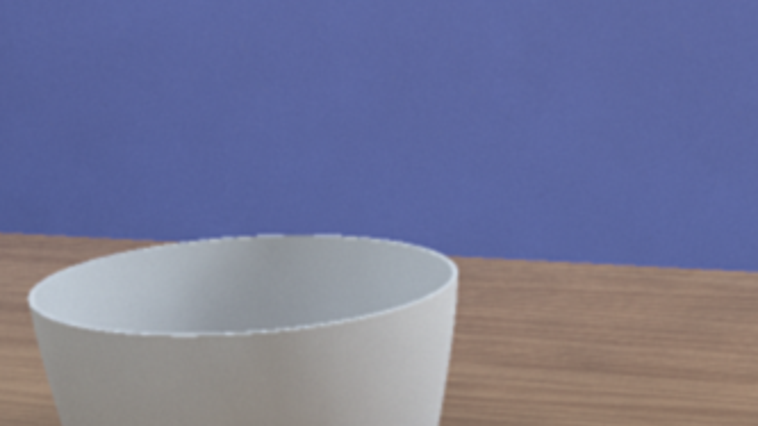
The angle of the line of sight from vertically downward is 79°.
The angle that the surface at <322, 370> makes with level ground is 82°.
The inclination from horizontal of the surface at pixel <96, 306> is 82°.
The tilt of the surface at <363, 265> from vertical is 7°.
